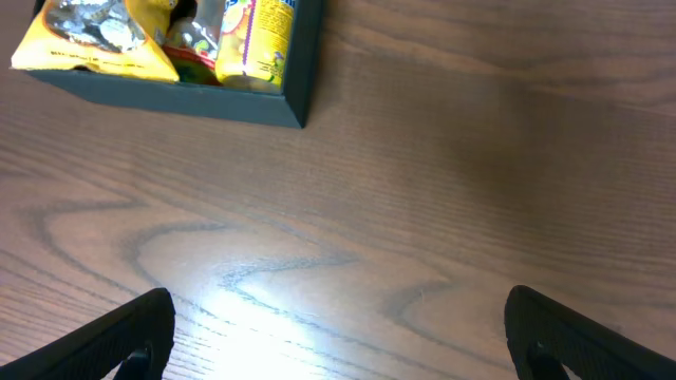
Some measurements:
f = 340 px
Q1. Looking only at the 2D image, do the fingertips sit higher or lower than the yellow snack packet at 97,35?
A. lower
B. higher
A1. A

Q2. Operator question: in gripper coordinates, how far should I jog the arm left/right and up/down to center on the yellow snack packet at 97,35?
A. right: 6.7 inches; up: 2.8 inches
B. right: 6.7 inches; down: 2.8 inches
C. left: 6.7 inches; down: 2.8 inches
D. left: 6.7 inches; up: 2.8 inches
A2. D

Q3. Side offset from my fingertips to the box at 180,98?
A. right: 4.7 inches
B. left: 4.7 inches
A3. B

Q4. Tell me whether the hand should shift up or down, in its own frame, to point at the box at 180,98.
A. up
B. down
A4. A

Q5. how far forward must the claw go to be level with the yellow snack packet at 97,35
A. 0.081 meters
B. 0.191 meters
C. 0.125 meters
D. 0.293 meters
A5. B

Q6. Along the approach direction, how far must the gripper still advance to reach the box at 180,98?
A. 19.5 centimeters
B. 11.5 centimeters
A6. A

